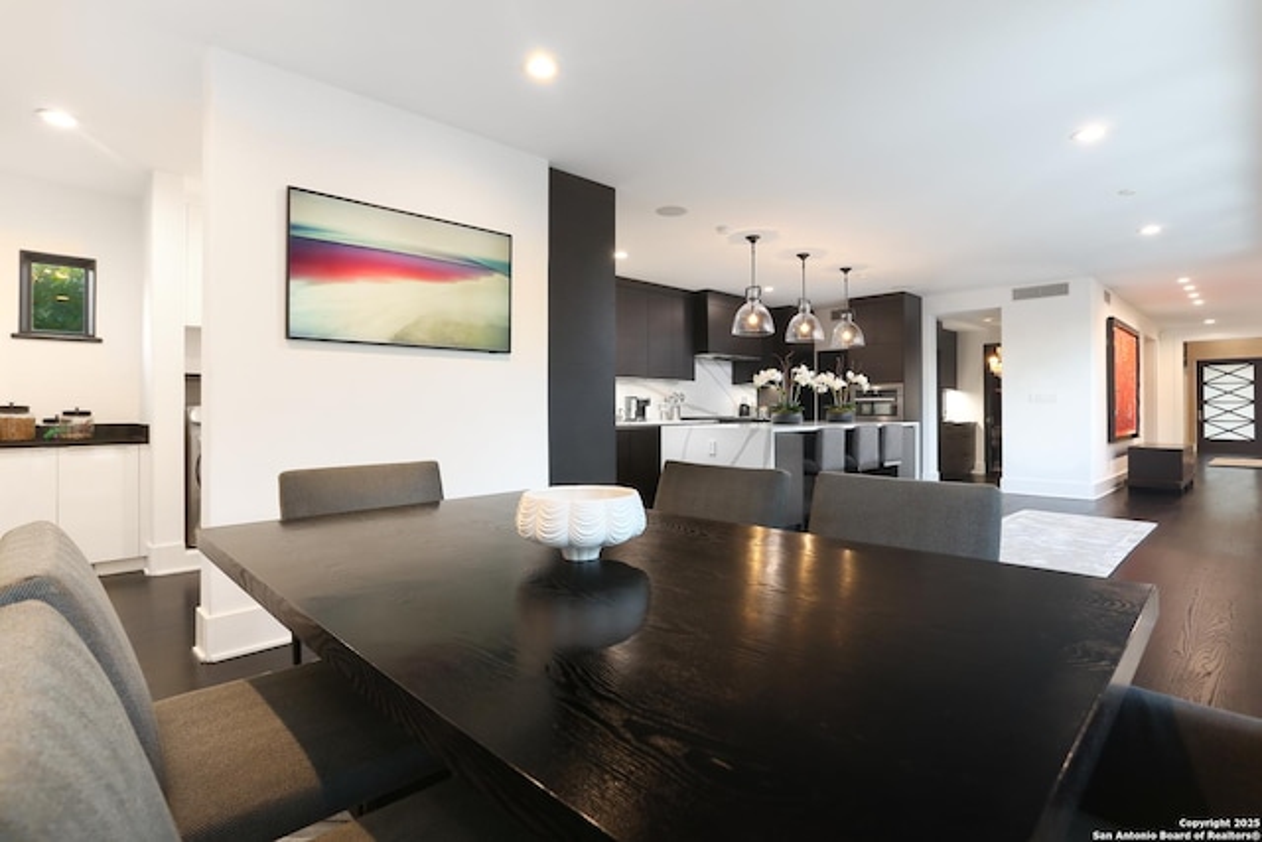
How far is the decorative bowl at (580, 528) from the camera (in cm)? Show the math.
Edge pixels: (514, 523), (646, 523)
Real size ≈ 24.8 cm
Size in pixels = 646 - 514 = 132 px
Focal length ≈ 630 px
Depth = focal length × real size / size in pixels = 630 × 24.8 / 132 = 118.4 cm
